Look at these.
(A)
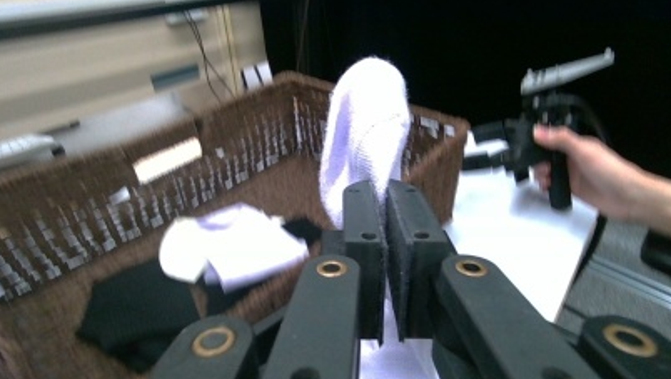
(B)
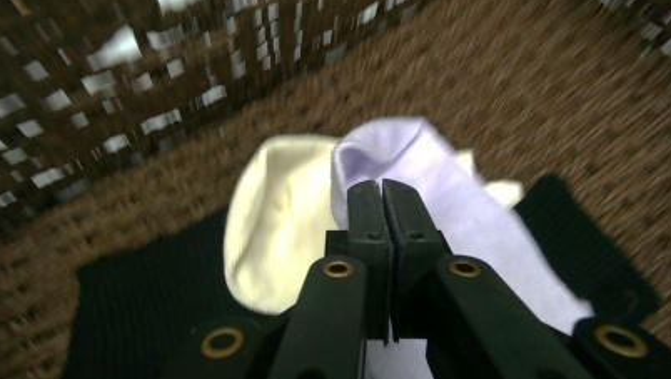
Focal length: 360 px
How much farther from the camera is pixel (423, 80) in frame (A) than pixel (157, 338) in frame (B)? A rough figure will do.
125 cm
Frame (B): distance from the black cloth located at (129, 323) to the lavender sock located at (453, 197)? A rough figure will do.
14 cm
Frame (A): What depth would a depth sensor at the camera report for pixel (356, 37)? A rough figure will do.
155 cm
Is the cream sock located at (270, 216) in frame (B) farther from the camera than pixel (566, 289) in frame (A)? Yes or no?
no
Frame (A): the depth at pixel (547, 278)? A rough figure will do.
35 cm
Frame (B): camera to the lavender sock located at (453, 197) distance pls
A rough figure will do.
14 cm
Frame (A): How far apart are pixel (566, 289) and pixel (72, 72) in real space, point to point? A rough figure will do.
160 cm
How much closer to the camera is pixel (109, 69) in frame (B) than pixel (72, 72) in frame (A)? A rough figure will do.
117 cm
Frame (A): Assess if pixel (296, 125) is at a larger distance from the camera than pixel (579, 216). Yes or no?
yes
